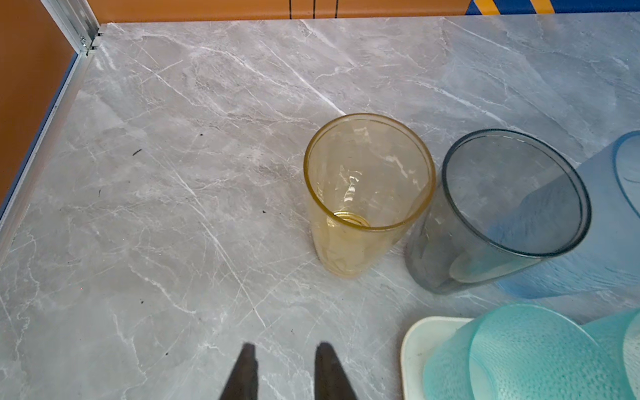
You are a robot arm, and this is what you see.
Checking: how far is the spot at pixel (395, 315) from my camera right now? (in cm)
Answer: Approximately 31.9cm
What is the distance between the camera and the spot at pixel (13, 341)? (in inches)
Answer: Approximately 11.4in
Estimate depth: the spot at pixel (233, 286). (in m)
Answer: Approximately 0.321m
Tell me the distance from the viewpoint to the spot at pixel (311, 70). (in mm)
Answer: Approximately 447mm
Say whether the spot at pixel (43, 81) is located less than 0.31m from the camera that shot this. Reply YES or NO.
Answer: NO
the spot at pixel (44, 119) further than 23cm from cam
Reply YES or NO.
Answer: YES
